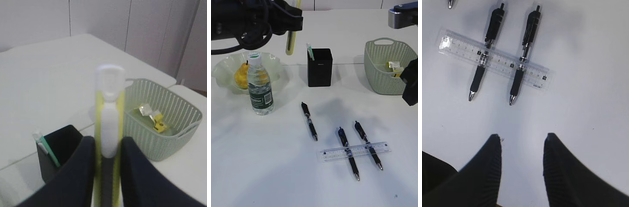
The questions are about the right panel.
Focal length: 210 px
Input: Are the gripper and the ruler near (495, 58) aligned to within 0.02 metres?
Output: no
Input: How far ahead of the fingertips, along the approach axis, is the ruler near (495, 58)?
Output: Something like 7.9 inches.
